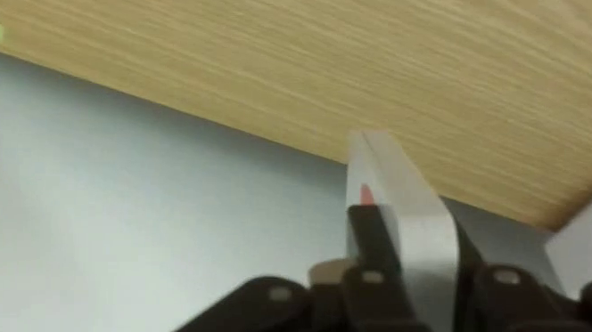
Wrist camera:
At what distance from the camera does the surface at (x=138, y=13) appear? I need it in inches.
15.0 in
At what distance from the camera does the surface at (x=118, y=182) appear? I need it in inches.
19.7 in
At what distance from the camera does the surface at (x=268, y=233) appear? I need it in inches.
20.7 in
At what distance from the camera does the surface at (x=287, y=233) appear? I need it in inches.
20.6 in
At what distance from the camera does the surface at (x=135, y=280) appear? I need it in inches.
19.6 in
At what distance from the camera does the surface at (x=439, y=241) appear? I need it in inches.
5.6 in
